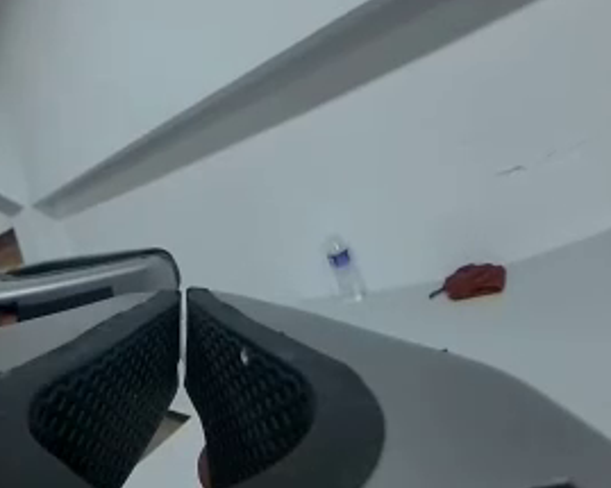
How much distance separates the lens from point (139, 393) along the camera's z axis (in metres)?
0.090

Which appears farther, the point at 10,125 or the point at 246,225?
the point at 10,125

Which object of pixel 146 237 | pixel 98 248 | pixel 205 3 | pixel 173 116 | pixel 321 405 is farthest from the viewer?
pixel 98 248

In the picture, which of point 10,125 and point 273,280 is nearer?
point 273,280

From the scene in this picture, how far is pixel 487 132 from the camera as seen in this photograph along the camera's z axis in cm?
76.9

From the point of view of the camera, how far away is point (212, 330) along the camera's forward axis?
0.319 feet

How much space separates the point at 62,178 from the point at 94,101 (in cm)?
44.2

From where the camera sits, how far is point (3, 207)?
1446mm

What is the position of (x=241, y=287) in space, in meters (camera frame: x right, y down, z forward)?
(-0.205, 0.148, 1.189)

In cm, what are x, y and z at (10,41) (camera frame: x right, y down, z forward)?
(-148.0, -97.6, 109.5)

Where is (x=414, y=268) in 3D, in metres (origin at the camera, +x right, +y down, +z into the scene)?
(0.276, 0.068, 0.953)

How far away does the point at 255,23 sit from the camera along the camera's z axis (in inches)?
27.24

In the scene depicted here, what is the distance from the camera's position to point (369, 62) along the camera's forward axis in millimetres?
784

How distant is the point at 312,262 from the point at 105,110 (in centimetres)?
84.9

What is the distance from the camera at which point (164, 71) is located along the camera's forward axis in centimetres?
83.0

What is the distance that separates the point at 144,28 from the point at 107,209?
2.825 feet

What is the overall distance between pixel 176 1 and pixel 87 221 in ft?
3.857

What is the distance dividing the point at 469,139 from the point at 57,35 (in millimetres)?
1482

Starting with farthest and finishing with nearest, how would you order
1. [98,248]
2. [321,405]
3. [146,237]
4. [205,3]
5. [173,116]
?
[98,248] → [146,237] → [173,116] → [205,3] → [321,405]

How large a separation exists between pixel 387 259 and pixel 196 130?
0.682m

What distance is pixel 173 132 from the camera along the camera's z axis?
1065 millimetres

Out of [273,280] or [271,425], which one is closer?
[271,425]

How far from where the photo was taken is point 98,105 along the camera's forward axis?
98.1cm
